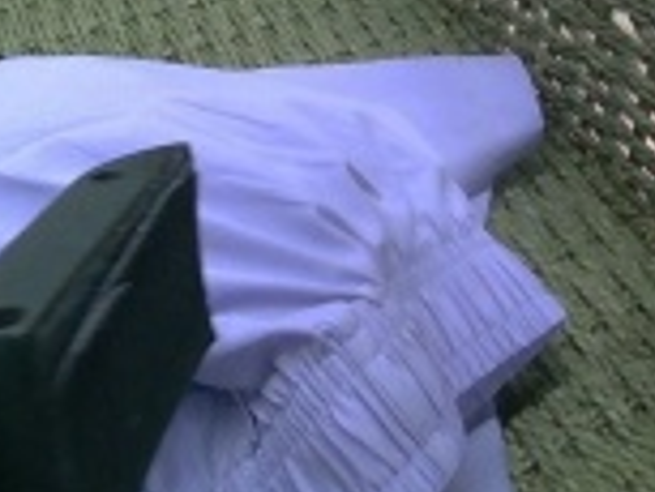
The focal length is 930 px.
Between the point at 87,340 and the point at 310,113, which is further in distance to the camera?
the point at 310,113

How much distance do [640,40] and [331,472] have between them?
158 mm

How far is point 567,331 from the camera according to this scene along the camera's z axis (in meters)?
0.275

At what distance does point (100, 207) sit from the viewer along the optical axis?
0.283 ft

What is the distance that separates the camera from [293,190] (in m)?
0.212

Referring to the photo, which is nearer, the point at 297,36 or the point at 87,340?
the point at 87,340

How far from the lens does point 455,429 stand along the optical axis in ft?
0.623

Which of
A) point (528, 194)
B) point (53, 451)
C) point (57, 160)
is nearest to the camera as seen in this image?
point (53, 451)

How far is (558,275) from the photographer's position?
28.7 cm

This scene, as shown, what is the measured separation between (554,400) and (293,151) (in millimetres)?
104

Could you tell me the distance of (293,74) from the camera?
29.5 centimetres

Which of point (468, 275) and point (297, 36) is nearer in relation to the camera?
point (468, 275)

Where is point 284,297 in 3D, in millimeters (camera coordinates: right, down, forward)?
(-8, 10, 191)

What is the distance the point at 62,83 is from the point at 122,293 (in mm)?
179

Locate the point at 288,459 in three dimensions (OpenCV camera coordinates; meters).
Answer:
(-0.007, 0.041, 0.187)

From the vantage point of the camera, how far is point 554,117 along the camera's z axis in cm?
32.1

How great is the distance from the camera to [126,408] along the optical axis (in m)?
0.081

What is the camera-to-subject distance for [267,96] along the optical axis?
0.241 m

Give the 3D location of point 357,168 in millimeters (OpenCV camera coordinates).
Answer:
(8, -20, 235)

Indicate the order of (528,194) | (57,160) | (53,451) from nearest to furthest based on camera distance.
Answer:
(53,451) < (57,160) < (528,194)

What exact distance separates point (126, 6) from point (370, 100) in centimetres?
12.8

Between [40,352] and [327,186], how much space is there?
15.4 centimetres

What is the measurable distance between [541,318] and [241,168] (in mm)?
91
